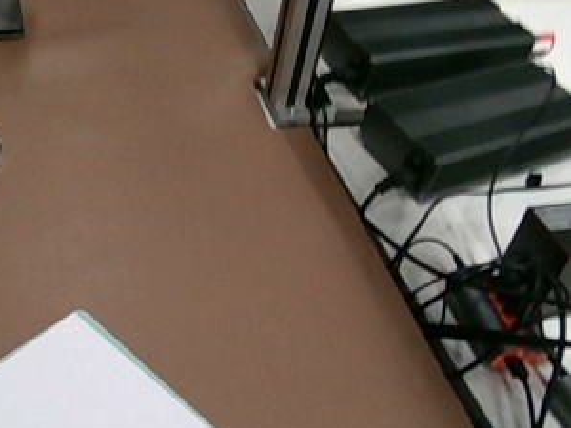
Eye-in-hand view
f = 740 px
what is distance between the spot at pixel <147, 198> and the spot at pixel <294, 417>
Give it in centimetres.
27.5
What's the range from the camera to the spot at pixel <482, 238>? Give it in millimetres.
781
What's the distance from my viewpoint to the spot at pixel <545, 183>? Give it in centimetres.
87.0
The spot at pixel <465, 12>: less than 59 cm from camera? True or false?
false
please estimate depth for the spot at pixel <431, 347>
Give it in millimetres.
664
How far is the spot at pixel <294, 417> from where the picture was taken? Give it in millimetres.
575
